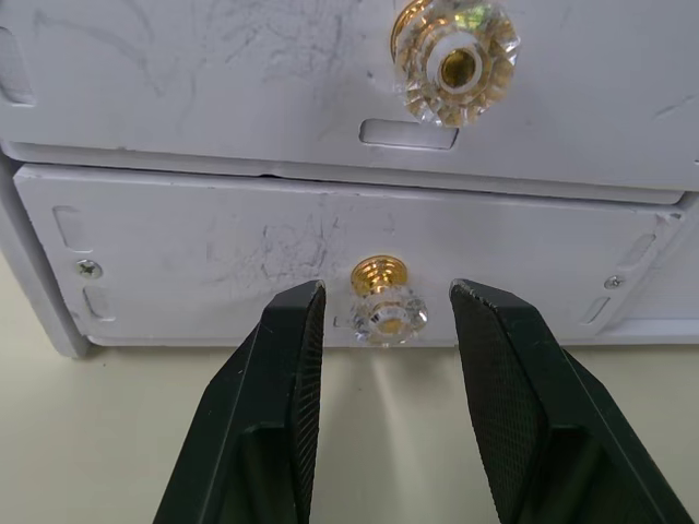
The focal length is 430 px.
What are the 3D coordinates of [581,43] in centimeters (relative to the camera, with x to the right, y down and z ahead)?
(4.2, -3.8, 7.5)

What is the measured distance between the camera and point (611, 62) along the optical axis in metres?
0.077

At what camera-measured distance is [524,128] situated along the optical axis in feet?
0.273

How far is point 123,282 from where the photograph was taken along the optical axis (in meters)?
0.099

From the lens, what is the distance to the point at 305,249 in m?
0.099

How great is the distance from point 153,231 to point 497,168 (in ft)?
0.239

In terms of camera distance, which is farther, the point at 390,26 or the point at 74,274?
the point at 74,274

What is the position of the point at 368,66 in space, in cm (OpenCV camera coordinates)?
(0.4, -3.3, 7.4)

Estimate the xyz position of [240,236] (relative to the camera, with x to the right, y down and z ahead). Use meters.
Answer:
(-0.023, -0.005, 0.094)

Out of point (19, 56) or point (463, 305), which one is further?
point (463, 305)

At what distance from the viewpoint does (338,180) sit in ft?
0.292

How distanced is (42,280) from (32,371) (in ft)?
0.119

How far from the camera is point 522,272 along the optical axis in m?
0.109

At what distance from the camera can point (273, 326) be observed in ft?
0.237

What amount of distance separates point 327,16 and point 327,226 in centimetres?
4.1

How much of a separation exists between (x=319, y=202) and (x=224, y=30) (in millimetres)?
36

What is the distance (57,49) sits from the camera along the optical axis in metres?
0.068

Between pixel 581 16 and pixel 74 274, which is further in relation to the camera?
pixel 74 274

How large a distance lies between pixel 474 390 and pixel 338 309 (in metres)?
0.038

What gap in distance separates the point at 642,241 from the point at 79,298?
0.138m

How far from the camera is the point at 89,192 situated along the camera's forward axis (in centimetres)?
8.4
